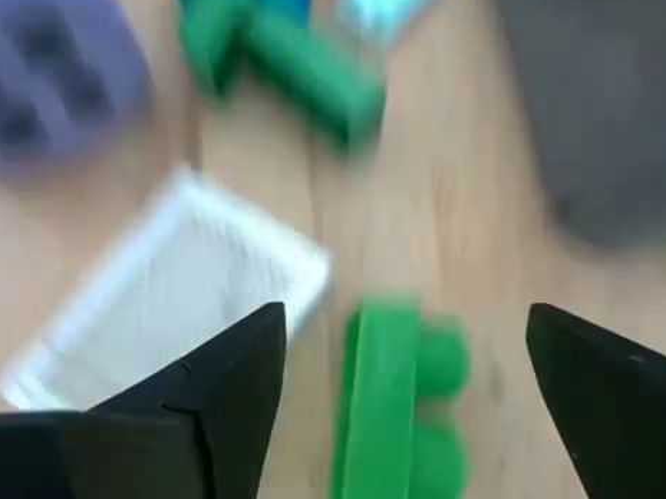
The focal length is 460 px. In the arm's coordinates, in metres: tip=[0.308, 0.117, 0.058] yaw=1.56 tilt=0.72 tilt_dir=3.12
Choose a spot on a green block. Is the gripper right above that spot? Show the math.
Green block: pixel (398, 392)
Going straight down, the gripper lands at: (400, 340)
Offset right in the image ≈ -0.001 m
Offset up in the image ≈ -0.015 m
Image right, in the arm's axes = (cos(yaw), sin(yaw)) = (cos(1.56), sin(1.56)) = (0.011, 1.000)
Image up, in the arm's axes = (-sin(yaw), cos(yaw)) = (-1.000, 0.011)
Move = offset right · image right + offset up · image up = -0.001 · (0.011, 1.000) + (-0.015) · (-1.000, 0.011) = (0.015, -0.001) m
Target = tip + move = (0.308, 0.117) + (0.015, -0.001) = (0.323, 0.116) m
Length of the move = √(0.015² + (-0.001)²) = 0.015 m
Lined up (within 0.02 m)? 0.015 < 0.02, so yes
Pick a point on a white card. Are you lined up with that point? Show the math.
White card: pixel (170, 306)
Going straight down, the gripper lands at: (400, 340)
Offset right in the image ≈ -0.073 m
Offset up in the image ≈ 0.011 m
Image right, in the arm's axes = (cos(yaw), sin(yaw)) = (cos(1.56), sin(1.56)) = (0.011, 1.000)
Image up, in the arm's axes = (-sin(yaw), cos(yaw)) = (-1.000, 0.011)
Move = offset right · image right + offset up · image up = -0.073 · (0.011, 1.000) + 0.011 · (-1.000, 0.011) = (-0.012, -0.073) m
Target = tip + move = (0.308, 0.117) + (-0.012, -0.073) = (0.296, 0.044) m
Length of the move = √((-0.012)² + (-0.073)²) = 0.074 m
Lined up (within 0.02 m)? 0.074 ≥ 0.02, so no
